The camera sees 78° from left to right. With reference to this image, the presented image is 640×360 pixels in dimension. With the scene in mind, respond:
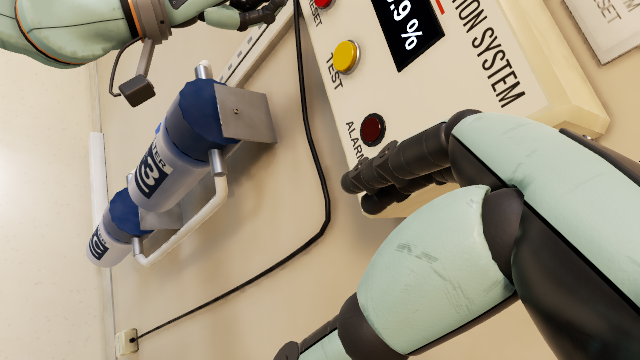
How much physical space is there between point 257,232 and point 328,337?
63.1 cm

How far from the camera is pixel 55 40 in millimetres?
337

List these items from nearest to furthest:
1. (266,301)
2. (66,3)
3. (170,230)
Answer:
(66,3), (266,301), (170,230)

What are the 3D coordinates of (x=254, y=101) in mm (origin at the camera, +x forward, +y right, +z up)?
(682, -112, 134)

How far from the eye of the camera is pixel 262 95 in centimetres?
70.0

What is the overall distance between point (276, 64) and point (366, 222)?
33.5 centimetres

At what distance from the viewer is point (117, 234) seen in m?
0.909

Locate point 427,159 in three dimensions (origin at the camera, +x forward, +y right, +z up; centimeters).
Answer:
(12.9, 3.5, 0.7)

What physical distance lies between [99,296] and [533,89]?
1.659 meters

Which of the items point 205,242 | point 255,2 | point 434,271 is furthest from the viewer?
point 205,242

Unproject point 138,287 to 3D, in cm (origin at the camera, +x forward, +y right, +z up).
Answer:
(122.9, -55.9, -33.1)

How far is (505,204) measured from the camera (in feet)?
0.242

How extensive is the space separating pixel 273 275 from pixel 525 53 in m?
0.517

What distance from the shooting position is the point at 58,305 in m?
1.422

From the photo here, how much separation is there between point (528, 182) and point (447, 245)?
18mm

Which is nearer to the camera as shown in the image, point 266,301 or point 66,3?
point 66,3

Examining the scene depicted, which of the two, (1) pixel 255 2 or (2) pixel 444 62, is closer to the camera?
(2) pixel 444 62

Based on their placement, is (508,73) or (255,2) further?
(255,2)

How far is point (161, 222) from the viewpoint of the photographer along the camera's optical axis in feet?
3.099

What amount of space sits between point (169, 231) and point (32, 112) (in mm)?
1069

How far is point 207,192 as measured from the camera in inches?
34.56

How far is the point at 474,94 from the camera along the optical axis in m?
0.299

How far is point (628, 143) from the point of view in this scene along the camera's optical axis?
1.011ft
